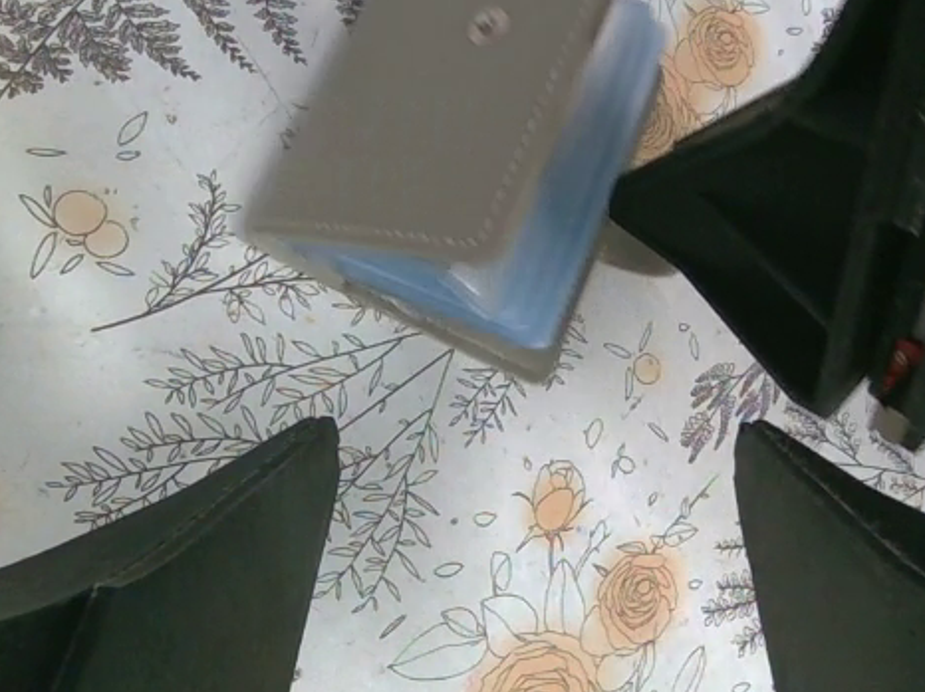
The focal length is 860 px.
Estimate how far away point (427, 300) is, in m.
0.194
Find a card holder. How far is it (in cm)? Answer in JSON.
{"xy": [431, 197], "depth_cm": 16.0}
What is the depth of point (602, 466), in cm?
23.9
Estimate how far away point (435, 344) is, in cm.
21.7
